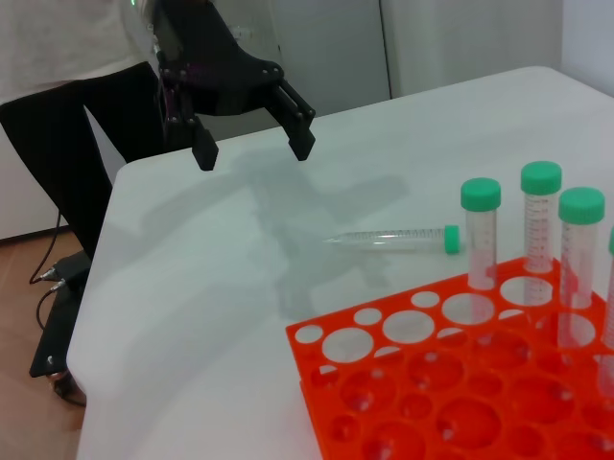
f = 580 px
Relative to point 551,262, how far back does point 100,323 sit? 15.5 centimetres.
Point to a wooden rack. I can't tell, because I don't see any wooden rack.
nearer the camera? point 372,87 or the test tube @ 393,238 The test tube @ 393,238.
Where in the image do you see the rack, and how far from the camera (in cm)? 307,369, 32.4 centimetres
Point 536,273 or point 447,131, which one's closer? Point 536,273.
